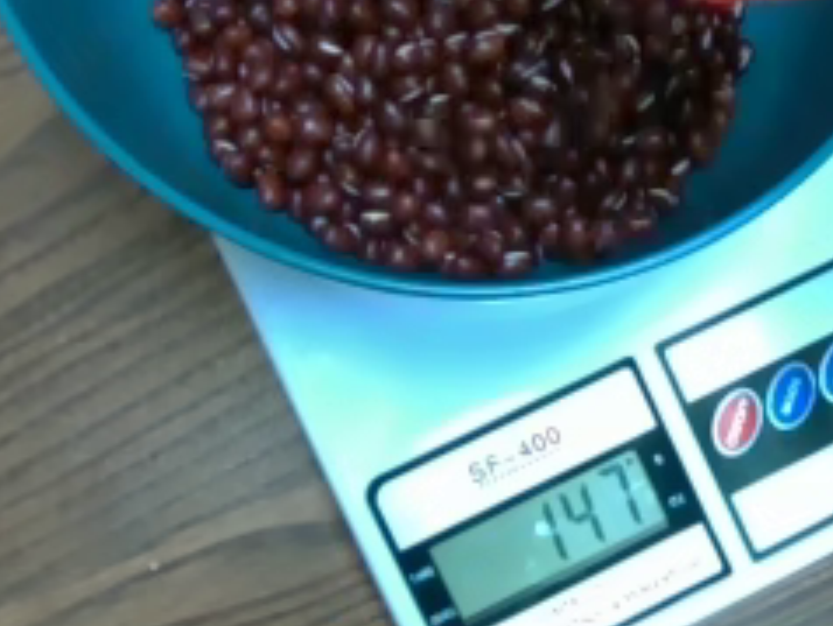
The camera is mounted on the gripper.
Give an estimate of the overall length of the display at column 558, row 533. Roughly 5.2 centimeters.
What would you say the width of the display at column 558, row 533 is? 1.9 centimeters
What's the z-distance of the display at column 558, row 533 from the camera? 26.1 centimeters from the camera.
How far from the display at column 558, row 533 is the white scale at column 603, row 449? Roughly 2.2 centimeters in a straight line.
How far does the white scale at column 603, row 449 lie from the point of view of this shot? Roughly 26.0 centimeters from the viewpoint.
